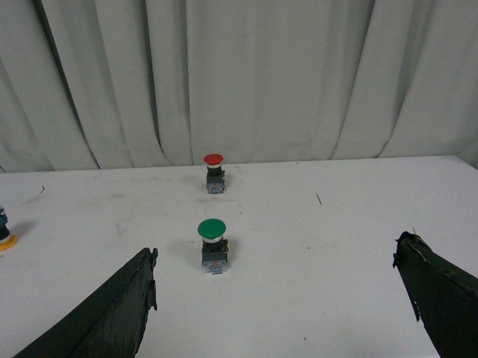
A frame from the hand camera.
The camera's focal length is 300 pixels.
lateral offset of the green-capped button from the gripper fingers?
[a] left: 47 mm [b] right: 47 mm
[a]
